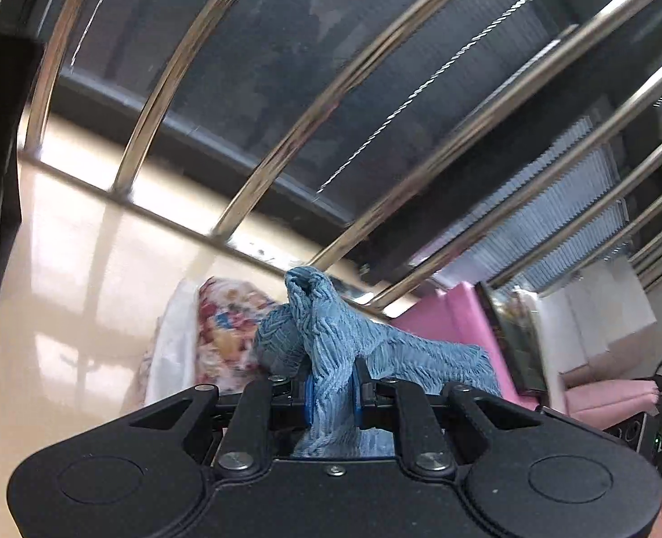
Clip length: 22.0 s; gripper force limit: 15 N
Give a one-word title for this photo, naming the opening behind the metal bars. Window
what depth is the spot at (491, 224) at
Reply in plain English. Depth: 15.7 inches.
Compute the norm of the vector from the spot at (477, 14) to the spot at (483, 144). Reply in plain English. Approximately 7.1 inches.
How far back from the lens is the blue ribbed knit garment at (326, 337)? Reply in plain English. Close to 5.2 inches.
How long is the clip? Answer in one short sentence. The clip is 22.0 s long.
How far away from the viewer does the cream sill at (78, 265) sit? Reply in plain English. The camera is 9.1 inches from the cream sill at (78, 265).
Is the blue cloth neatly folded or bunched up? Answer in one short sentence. The blue cloth is bunched up.
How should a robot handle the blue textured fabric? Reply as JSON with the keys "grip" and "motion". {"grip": "gentle but firm pinch on a fold", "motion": "lift slowly and keep it from snagging"}
